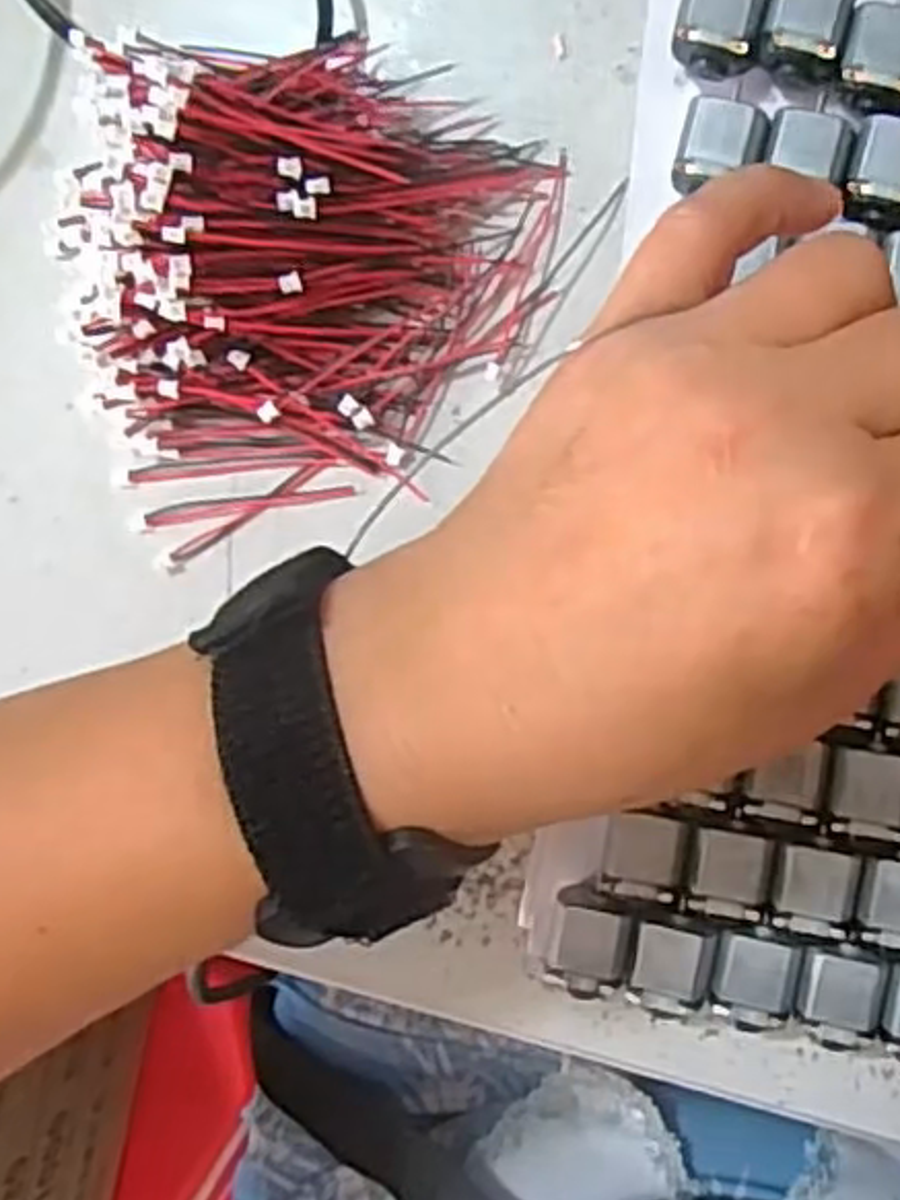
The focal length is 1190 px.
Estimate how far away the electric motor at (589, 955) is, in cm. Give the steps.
Endpoints: (600, 909), (578, 994)
Actual size ≈ 2.1 cm
Apparent size = √((600 - 578)² + (994 - 909)²) = 88 px
Distance from the camera = focal length · actual size / apparent size = 1190 · 2.1 / 88 = 28.4 cm
